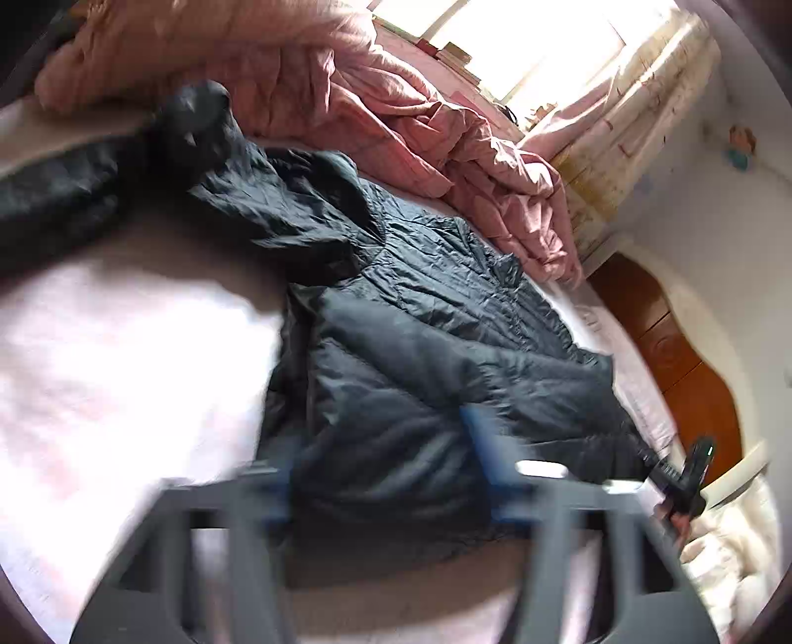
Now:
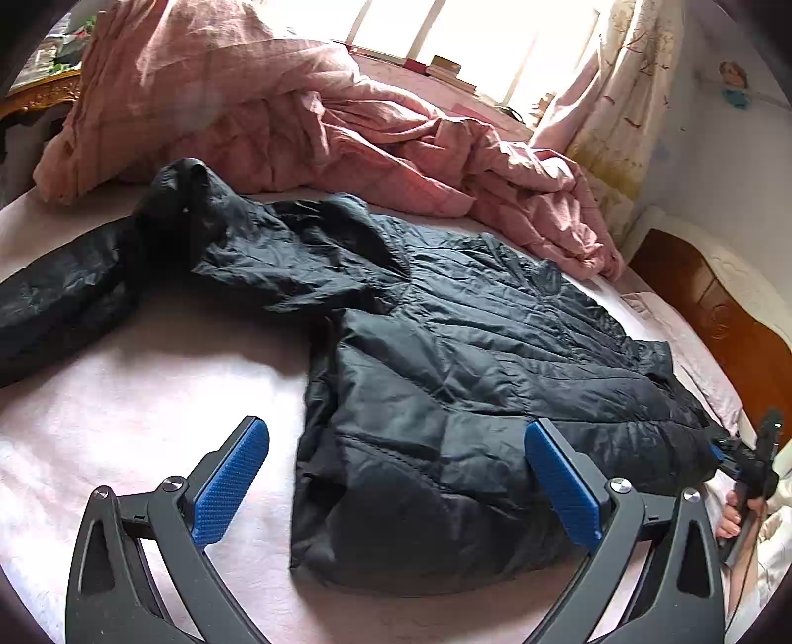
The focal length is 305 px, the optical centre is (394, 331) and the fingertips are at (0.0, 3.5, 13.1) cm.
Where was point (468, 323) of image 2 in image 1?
[432, 292]
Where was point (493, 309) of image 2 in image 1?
[455, 287]
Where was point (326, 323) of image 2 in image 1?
[305, 268]
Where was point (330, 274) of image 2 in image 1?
[315, 223]
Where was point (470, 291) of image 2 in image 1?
[436, 266]
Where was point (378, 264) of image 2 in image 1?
[358, 224]
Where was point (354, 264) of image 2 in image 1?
[336, 219]
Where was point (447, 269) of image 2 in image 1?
[418, 243]
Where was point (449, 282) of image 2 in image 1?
[419, 254]
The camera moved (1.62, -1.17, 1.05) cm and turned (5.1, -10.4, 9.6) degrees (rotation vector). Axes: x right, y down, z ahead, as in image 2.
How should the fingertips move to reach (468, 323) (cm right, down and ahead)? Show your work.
In image 1: (432, 292)
Lens distortion: small
With the camera's turn undone = (432, 292) rotated by (-5.1, 10.4, -9.6) degrees = (484, 308)
Disparity in x = 484 − 468 = 16 px
Pixels from centre = 484 − 394 = 90 px
Depth = (focal length × move right − pixels from centre × move ahead) / disparity = (305 × 1.62 − 90 × 1.05) / 16 = (494.1 − 94.5) / 16 = 399.6 / 16 = 25.0 cm
Right of the camera = (x − centre x) × depth / focal length = (468 − 394) × 25.0 / 305 = 6.1 cm
Down from the camera = (y − centre y) × depth / focal length = (323 − 331) × 25.0 / 305 = -0.7 cm
Offset = (right, down, depth) − fingertips = (6.1, -0.7, 25.0) − (0.0, 3.5, 13.1) = (6.1, -4.2, 11.9) cm
Between the fingers? no
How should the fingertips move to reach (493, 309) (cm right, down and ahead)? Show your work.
In image 1: (455, 287)
Lens distortion: too large to triangulate
Depth by eye ≈ 28.7 cm
Right of the camera ≈ 9.7 cm
Down from the camera ≈ -2.1 cm
Offset = (right, down, depth) − fingertips = (9.7, -2.1, 28.7) − (0.0, 3.5, 13.1) = (9.7, -5.6, 15.6) cm
Between the fingers? no
